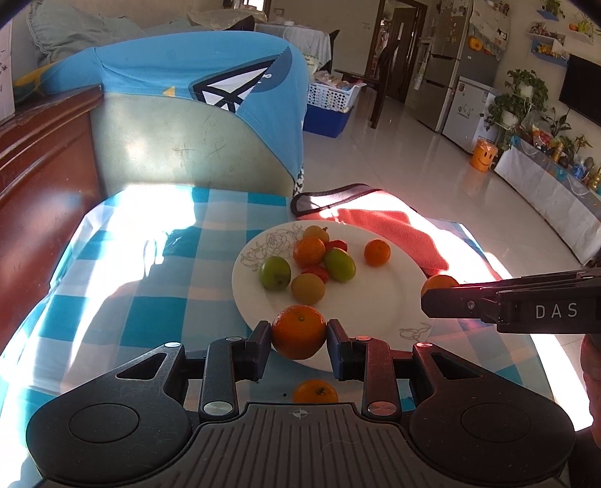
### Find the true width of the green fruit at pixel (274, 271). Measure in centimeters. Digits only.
3.0

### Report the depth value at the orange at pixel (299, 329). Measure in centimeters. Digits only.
13.3

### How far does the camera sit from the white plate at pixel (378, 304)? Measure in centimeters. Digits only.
26.7

